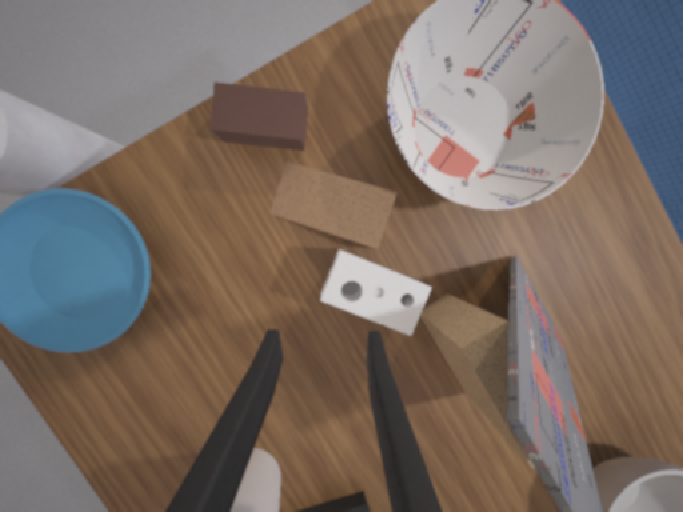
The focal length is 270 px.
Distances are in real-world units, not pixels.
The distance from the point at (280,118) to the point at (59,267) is 233 millimetres.
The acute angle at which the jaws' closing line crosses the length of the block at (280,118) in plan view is 5 deg.
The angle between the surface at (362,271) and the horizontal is 0 deg.
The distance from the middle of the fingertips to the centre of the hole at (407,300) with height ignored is 62 millimetres.
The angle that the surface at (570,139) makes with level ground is 58 deg.
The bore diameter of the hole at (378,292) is 8 millimetres.
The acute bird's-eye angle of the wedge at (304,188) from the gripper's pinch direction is 18 deg.
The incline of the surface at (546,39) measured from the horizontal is 57 deg.
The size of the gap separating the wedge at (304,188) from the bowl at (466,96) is 22 millimetres.
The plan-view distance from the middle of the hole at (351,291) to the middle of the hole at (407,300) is 43 millimetres.
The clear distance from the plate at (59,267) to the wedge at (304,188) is 105 millimetres.
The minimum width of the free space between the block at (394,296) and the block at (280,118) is 93 millimetres.
